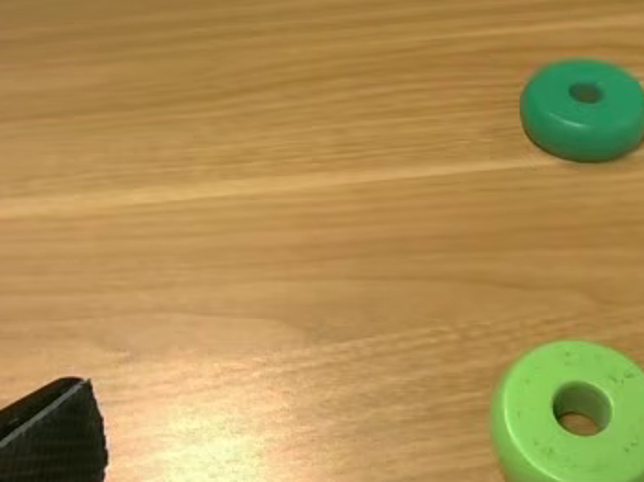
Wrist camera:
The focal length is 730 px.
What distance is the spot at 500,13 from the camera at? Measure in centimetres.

About 39.0 cm.

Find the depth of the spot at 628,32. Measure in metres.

About 0.367 m.

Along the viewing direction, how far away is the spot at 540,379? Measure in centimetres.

About 21.5 cm.

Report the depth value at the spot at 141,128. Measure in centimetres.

About 35.1 cm.

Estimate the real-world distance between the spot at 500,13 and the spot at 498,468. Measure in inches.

About 10.4 in.

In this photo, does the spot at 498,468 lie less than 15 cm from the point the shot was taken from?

No.

